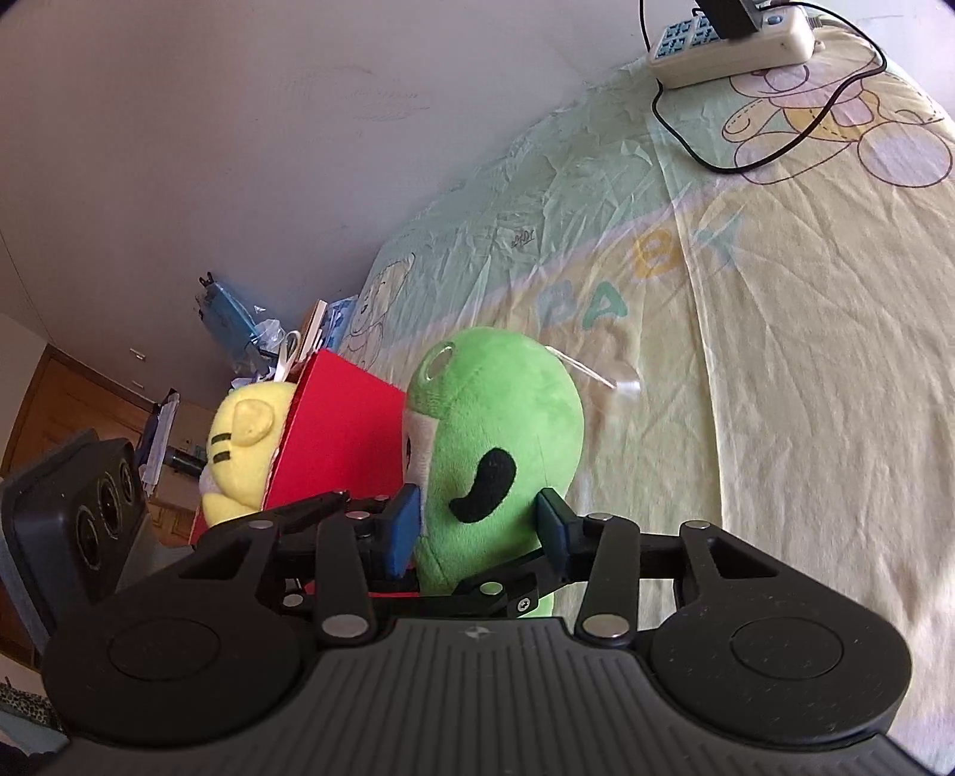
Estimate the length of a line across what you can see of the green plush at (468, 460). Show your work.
Real size ≈ 5.6 cm
Opposite edges: (405, 462), (579, 457)
Size in pixels = √((579 − 405)² + (462 − 457)²) = 174 px
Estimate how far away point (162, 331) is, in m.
1.256
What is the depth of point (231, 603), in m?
0.055
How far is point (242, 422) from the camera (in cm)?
24.4
